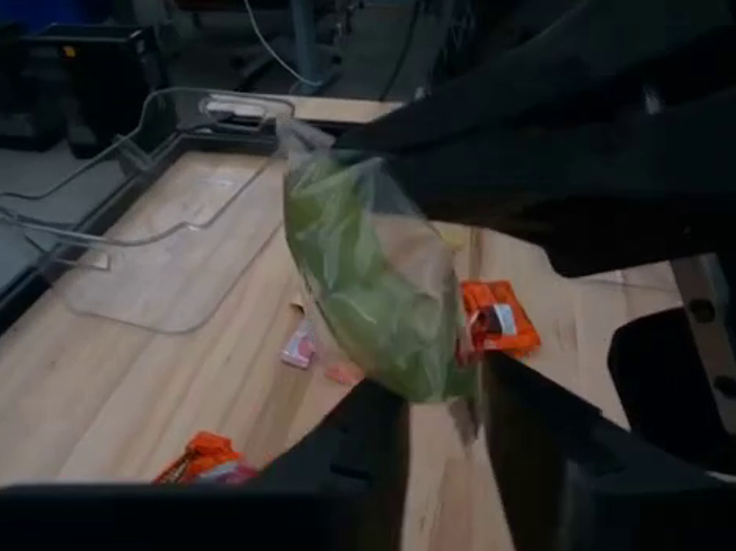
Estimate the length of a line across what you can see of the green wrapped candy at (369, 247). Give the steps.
Real size ≈ 4.5 cm
Opposite edges: (334, 150), (426, 402)
Apparent size = √((426 - 334)² + (402 - 150)²) = 268 px
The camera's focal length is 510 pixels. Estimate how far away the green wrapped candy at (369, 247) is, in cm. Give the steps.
Distance from the camera = focal length · real size / apparent size = 510 · 4.5 / 268 = 8.6 cm
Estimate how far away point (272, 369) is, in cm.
39.7
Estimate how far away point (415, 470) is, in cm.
33.4
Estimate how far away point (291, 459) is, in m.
0.063
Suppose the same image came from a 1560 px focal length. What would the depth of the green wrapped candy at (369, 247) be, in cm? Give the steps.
Distance from the camera = focal length · real size / apparent size = 1560 · 4.5 / 268 = 26.2 cm
